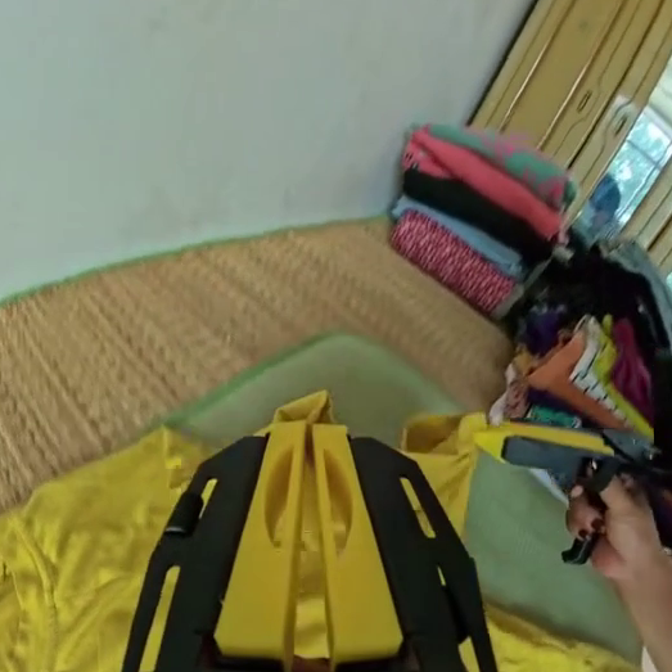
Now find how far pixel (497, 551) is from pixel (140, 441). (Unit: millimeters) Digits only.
352
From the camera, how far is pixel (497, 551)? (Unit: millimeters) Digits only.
301
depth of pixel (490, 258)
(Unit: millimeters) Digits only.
720
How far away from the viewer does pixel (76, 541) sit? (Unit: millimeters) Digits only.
166
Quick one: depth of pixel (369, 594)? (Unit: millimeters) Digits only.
59
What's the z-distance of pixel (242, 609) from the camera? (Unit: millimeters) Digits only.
53
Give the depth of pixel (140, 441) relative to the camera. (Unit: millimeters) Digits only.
243
